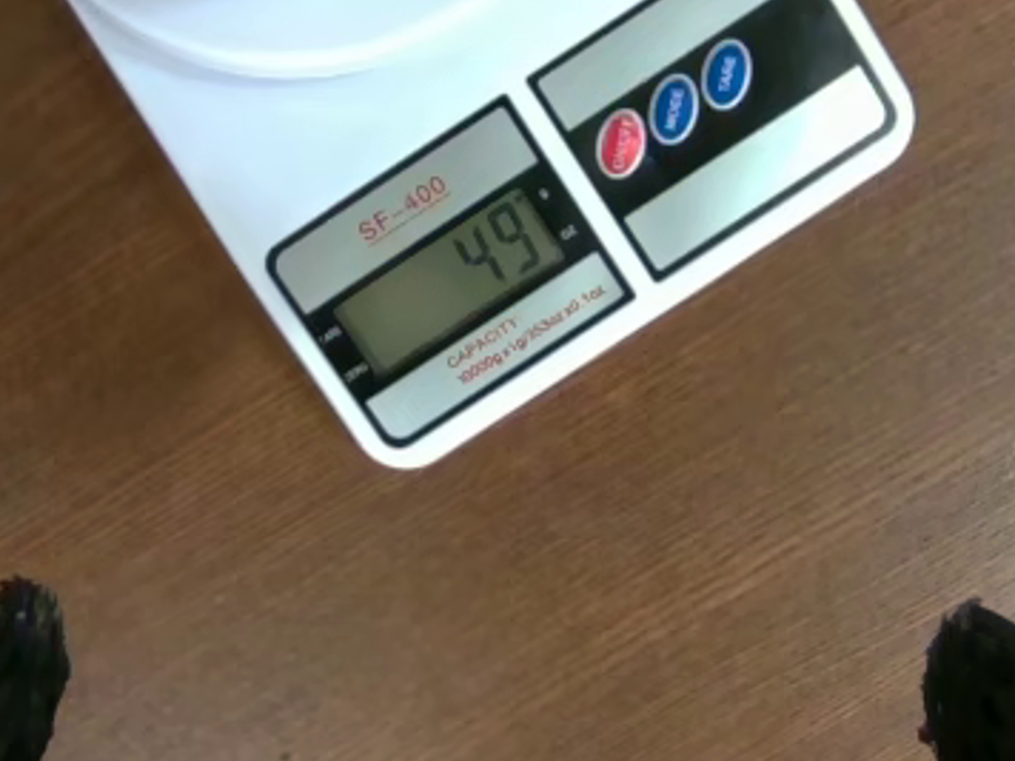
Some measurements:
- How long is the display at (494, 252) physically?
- Approximately 51 millimetres.
